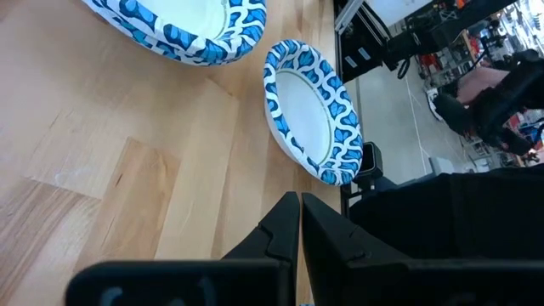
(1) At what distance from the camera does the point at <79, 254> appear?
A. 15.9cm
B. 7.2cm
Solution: A
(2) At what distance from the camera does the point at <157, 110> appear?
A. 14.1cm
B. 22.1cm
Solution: B
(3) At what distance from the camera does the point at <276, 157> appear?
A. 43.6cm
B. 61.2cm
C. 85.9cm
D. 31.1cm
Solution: D
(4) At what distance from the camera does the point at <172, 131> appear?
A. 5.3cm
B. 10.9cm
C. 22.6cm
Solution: C
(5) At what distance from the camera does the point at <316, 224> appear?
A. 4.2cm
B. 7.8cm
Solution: B
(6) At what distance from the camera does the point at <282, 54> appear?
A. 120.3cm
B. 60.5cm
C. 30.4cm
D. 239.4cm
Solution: C
